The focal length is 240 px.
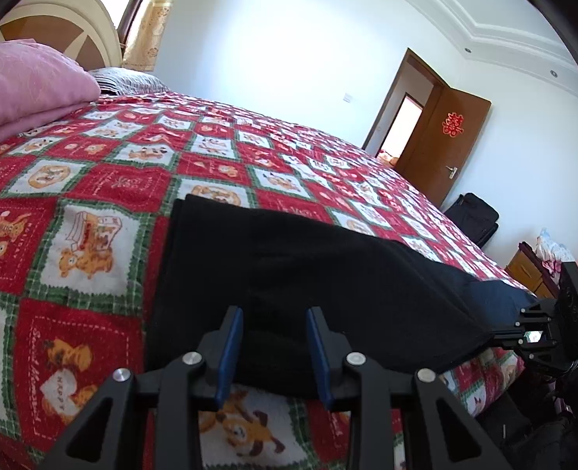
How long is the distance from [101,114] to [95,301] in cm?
51.6

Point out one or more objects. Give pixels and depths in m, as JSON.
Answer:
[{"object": "red-checked quilted bed", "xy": [85, 205], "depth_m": 0.140}]

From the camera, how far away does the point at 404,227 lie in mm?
460

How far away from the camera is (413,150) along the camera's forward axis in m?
2.781

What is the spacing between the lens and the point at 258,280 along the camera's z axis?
0.466 ft

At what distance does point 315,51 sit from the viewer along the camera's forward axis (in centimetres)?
185.2

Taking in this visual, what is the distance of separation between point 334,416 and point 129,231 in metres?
0.187

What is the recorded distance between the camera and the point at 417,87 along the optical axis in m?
3.599

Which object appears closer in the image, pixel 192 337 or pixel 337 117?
pixel 192 337

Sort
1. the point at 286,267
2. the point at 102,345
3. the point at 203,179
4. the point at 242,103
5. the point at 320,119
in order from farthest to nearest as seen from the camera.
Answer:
the point at 320,119 > the point at 242,103 > the point at 203,179 > the point at 286,267 > the point at 102,345

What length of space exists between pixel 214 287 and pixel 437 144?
319.3 cm

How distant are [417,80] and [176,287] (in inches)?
208.90

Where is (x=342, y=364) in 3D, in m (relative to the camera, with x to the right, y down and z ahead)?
(0.019, 0.044, 0.072)

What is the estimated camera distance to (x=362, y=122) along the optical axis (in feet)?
7.938

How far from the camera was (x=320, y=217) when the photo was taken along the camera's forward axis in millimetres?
288

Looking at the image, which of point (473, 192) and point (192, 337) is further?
point (473, 192)

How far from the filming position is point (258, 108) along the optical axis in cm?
209.3

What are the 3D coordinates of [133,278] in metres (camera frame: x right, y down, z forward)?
(-0.094, 0.025, 0.122)
